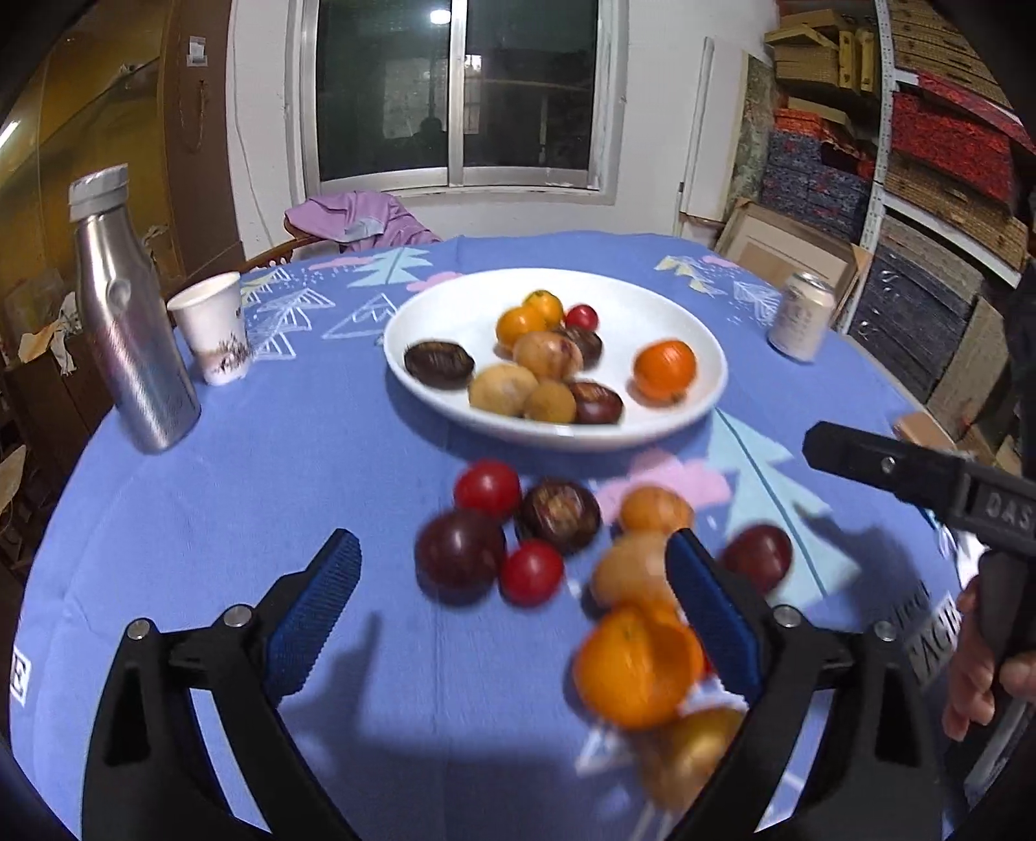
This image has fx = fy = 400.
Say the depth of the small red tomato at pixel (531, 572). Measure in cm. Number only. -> 15.4
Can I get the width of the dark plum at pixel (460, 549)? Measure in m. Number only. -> 0.037
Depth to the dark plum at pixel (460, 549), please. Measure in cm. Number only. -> 15.0
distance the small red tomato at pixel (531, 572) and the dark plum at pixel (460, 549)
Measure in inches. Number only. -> 1.2
